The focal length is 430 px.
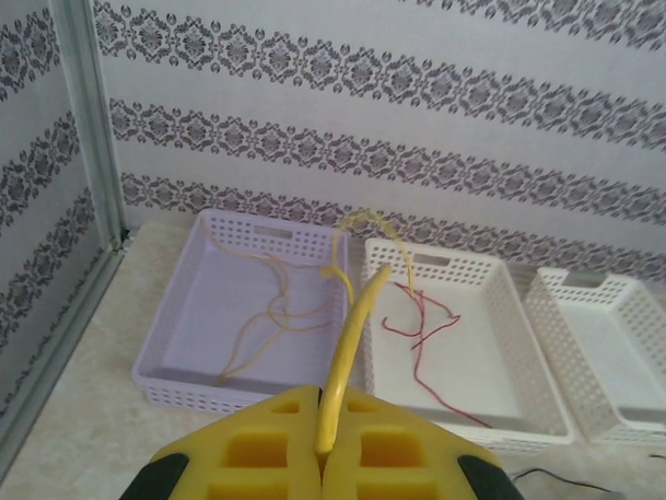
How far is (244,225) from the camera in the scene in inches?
29.31

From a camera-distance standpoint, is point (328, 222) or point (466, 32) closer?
point (466, 32)

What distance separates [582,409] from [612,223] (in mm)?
358

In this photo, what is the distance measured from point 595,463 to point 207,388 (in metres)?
0.544

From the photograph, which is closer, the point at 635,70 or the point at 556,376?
the point at 635,70

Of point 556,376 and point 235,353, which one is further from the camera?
point 556,376

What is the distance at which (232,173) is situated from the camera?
0.733 meters

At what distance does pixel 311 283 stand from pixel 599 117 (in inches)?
20.70

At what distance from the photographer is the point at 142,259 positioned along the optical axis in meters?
0.727

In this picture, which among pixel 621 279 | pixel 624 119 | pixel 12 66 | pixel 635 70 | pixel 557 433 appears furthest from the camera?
pixel 621 279

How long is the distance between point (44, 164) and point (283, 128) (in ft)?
1.117

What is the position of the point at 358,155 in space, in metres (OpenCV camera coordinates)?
(0.041, -0.155, 0.711)

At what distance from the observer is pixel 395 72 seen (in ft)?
2.043

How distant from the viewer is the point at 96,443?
19.72 inches

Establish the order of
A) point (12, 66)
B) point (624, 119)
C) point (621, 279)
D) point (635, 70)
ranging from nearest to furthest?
point (12, 66) < point (635, 70) < point (624, 119) < point (621, 279)

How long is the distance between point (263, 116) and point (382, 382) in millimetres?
442

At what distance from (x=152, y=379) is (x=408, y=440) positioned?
1.614 feet

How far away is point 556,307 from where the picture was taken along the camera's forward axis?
0.710 m

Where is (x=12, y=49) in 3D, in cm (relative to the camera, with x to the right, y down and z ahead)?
(-35.9, -22.4, 46.7)

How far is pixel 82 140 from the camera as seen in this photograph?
25.39 inches

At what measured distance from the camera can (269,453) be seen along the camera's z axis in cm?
7.3

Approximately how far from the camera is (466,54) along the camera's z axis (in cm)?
60.6

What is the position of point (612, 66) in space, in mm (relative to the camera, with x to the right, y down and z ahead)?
(397, -260, 617)
